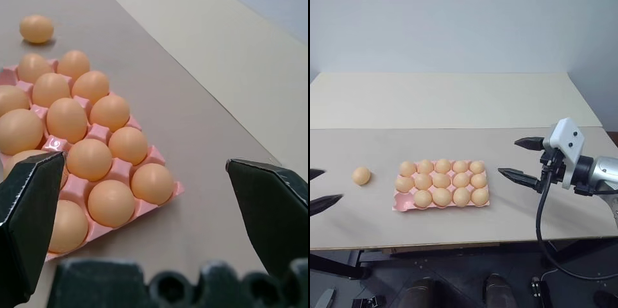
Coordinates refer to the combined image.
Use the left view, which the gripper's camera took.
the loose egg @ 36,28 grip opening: 2.0 inches.
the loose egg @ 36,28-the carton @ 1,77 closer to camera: The carton.
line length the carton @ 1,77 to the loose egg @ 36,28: 4.7 inches.
